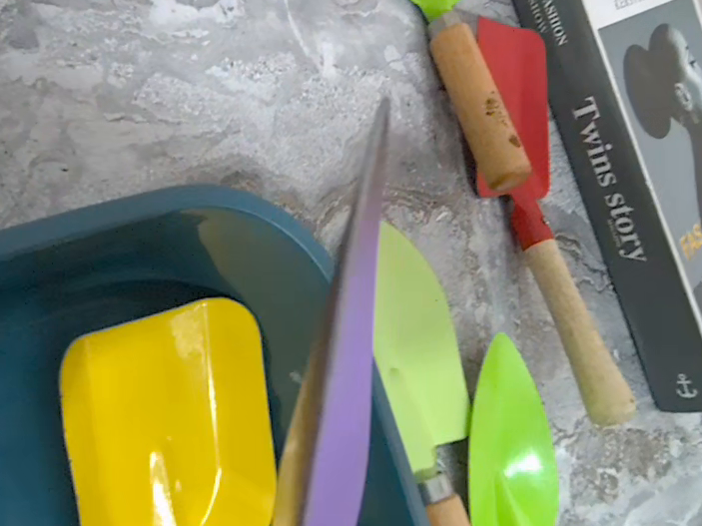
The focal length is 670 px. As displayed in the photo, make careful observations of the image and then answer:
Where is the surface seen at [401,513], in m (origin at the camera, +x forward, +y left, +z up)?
(0.201, -0.013, -0.067)

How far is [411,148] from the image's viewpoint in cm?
33.1

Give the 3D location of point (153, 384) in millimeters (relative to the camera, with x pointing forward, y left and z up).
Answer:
(197, 60, -34)

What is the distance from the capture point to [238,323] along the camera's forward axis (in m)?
0.213

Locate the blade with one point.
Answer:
(341,436)

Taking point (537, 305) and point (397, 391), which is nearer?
point (397, 391)

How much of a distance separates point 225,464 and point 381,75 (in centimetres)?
18.9

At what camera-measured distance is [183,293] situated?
21.5cm

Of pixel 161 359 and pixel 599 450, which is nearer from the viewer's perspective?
pixel 161 359

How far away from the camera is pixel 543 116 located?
15.60 inches

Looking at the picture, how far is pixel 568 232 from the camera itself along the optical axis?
421 millimetres

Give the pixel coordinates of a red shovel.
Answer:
[515, 104]

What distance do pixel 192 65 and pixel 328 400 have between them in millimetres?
180

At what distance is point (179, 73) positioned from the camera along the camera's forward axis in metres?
0.241

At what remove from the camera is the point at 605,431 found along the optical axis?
414 mm

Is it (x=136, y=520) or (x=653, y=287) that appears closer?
(x=136, y=520)

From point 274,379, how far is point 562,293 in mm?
192

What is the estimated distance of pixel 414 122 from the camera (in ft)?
1.103

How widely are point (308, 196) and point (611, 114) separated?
0.711 ft
